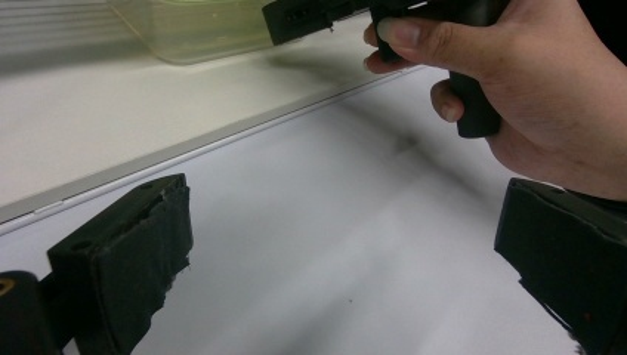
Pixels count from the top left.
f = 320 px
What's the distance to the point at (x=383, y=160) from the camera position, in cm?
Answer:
about 21.9 centimetres
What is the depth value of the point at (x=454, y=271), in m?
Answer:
about 0.175 metres
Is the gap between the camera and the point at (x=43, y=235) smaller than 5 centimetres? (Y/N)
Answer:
N
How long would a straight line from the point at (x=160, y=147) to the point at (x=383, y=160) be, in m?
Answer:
about 0.137 metres
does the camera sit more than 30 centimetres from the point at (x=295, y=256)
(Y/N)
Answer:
N
